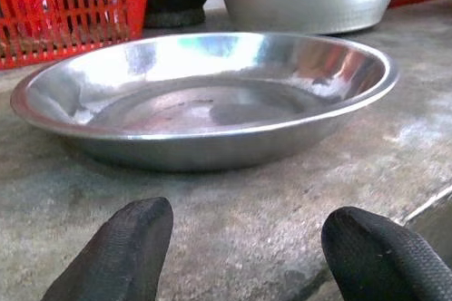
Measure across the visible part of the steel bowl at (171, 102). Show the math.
Actual span: about 14.9 cm
Edges: (15, 108), (382, 95)
Span in the image = sqrt((382 - 15)^2 + (108 - 95)^2) = 367 px
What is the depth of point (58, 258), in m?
0.114
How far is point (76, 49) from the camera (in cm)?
36.9
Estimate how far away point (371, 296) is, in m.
0.079
